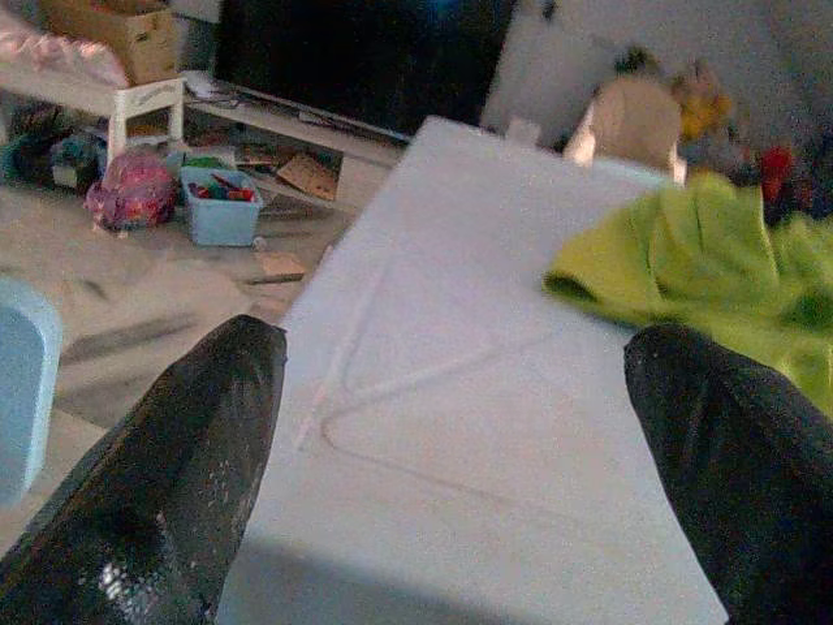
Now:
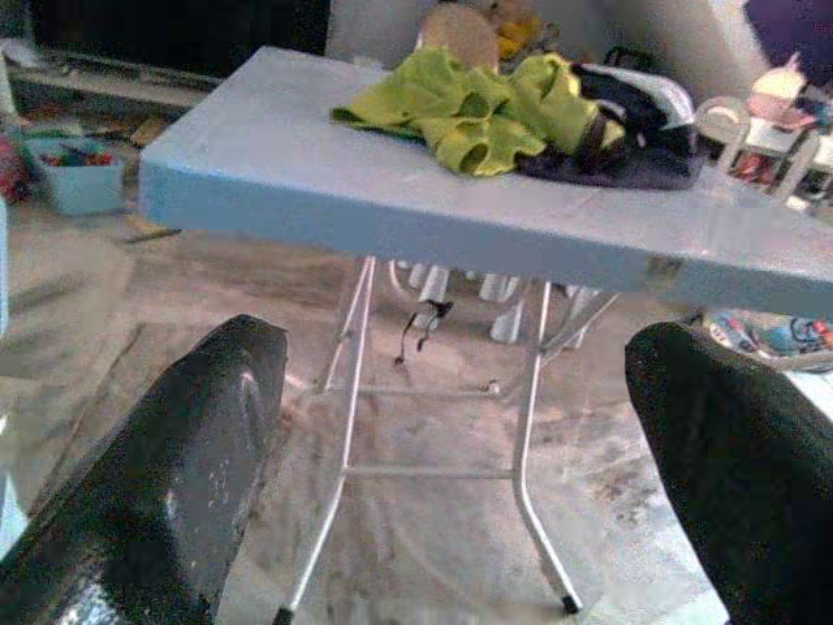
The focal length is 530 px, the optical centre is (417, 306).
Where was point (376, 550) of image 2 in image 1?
out of view
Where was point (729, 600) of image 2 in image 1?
on the gripper
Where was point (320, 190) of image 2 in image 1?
out of view
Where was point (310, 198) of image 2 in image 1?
out of view
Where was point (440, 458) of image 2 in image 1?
out of view
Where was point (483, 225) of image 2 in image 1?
out of view
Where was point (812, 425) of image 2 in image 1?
on the gripper
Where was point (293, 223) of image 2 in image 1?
out of view
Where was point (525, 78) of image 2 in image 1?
out of view
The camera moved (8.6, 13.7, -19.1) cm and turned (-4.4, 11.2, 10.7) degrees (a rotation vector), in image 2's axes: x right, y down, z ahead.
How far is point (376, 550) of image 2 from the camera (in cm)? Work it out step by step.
In image 1: out of view, so can't triangulate
Depth by eye ≈ 94.9 cm
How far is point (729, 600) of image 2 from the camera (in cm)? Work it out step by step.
In image 1: it moves with the camera, so can't triangulate
Depth by eye ≈ 7.3 cm
